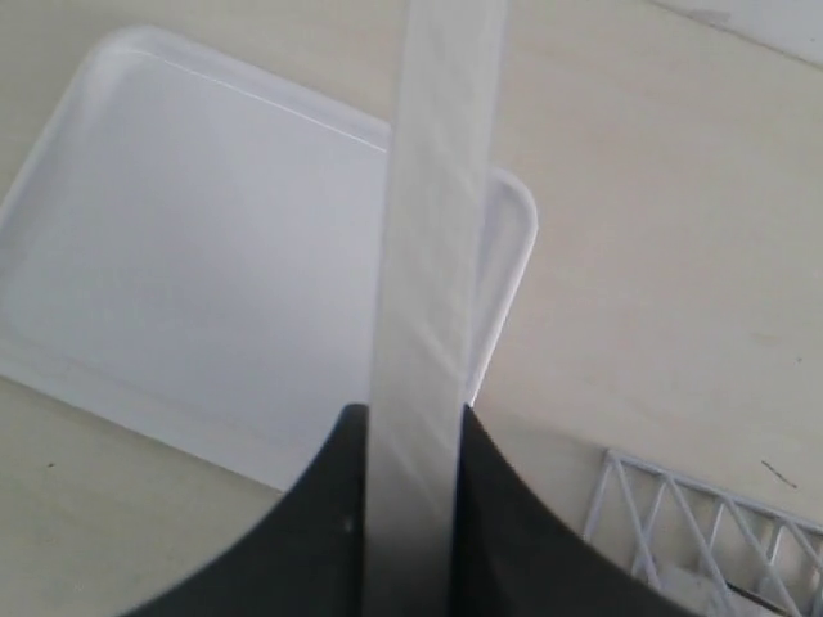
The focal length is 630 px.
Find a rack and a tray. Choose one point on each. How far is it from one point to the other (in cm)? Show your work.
Rack: at (695, 526), depth ≈ 32.3 cm
Tray: at (193, 259), depth ≈ 33.3 cm
Gap in the image plane ≈ 29.0 cm
Depth gap = 33.3 - 32.3 = 1.0 cm
Distance = √(gap in the image plane² + depth gap²) = √(29.0² + 1.0²) = 29.0 cm
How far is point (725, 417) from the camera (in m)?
0.338
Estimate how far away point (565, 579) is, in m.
0.066
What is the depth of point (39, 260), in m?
0.327
